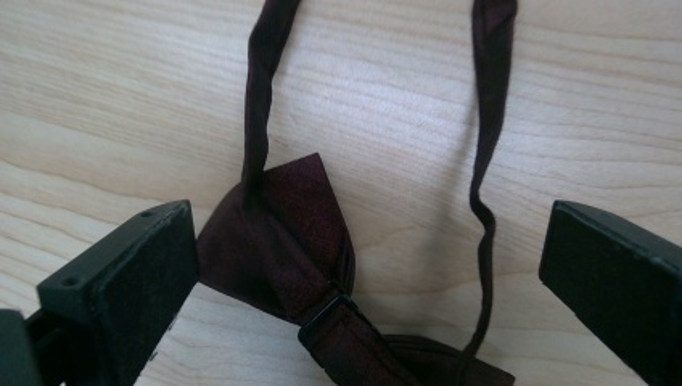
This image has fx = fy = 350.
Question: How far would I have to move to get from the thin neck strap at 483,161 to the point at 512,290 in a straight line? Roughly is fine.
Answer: 5 centimeters

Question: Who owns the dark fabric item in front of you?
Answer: I can't tell from the photo.

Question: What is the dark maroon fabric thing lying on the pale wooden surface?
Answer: It looks like a bow tie with an adjustable neck strap.

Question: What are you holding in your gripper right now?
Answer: Nothing, the gripper is open.

